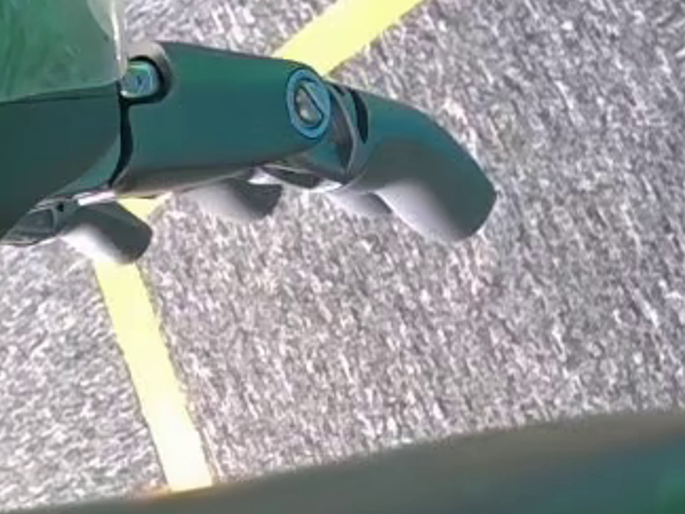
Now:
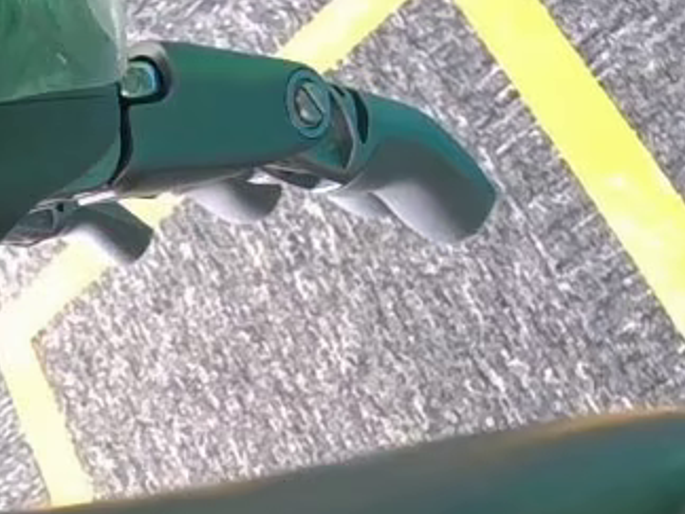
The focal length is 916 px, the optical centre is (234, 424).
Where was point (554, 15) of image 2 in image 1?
out of view
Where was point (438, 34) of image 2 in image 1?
out of view
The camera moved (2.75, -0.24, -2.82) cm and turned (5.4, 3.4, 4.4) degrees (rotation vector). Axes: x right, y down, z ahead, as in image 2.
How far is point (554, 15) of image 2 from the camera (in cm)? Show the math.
In image 1: out of view, so can't triangulate
Depth ≈ 43.2 cm
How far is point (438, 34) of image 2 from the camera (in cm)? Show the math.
In image 1: out of view, so can't triangulate
Depth ≈ 46.0 cm
